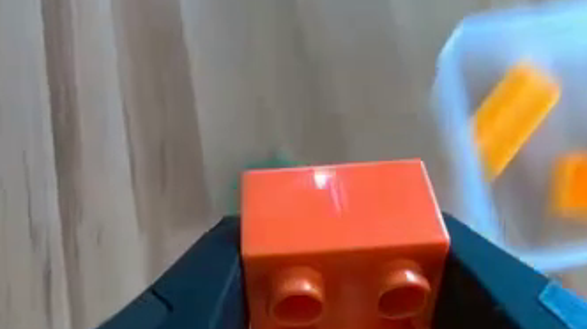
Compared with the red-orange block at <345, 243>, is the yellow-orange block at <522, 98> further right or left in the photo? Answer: Right
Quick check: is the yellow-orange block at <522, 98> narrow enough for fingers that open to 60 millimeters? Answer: Yes
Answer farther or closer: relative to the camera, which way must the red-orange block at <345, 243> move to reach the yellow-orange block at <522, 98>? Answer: Farther
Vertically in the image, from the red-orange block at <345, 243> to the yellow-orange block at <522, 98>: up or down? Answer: Up
